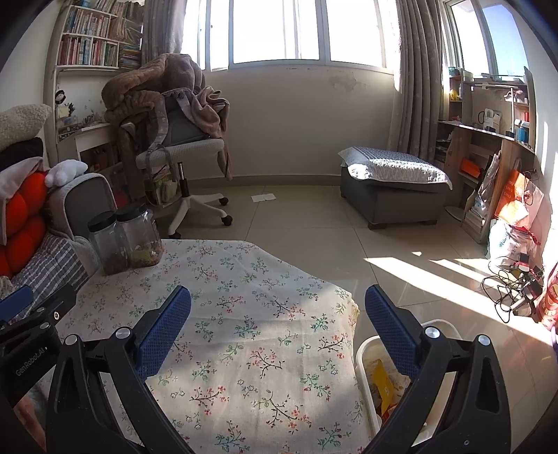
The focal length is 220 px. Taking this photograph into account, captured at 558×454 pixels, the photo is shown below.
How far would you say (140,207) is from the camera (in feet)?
1.50

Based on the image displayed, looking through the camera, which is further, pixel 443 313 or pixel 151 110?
pixel 151 110

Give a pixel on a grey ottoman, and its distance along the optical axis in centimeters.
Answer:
(394, 192), 101.5 centimeters

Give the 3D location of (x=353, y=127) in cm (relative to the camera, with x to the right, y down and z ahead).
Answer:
(61.3, -83.8, 157.4)

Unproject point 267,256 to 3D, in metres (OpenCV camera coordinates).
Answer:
(-0.030, 0.073, 0.560)

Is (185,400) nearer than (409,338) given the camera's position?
No

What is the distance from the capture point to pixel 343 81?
139.2 cm

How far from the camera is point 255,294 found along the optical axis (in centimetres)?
42.2

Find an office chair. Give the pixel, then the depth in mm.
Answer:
(185, 147), 918 mm

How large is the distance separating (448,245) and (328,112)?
52.00 inches

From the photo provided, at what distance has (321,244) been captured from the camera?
1.03m

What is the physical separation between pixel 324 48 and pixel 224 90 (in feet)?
3.00

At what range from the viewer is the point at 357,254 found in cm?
95.3

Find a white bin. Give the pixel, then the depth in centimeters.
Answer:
(370,353), 31.4 centimeters

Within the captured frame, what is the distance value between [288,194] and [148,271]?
1.29 metres

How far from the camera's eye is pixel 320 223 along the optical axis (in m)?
1.22

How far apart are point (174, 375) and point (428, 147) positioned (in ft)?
6.48

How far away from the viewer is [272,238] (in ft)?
3.61

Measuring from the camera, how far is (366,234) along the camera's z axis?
1102 millimetres

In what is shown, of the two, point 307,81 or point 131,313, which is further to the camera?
point 307,81
